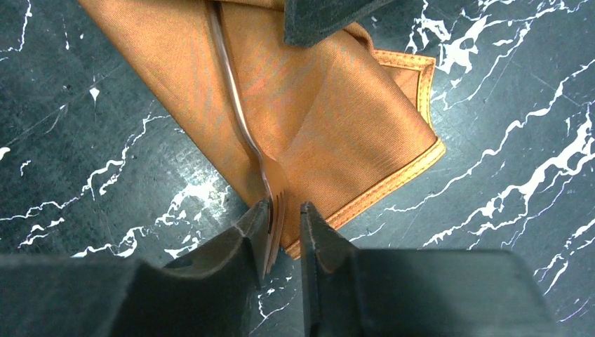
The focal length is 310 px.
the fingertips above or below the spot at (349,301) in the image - above
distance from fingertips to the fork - 2.1 cm
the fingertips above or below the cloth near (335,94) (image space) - below
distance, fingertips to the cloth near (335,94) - 6.0 cm
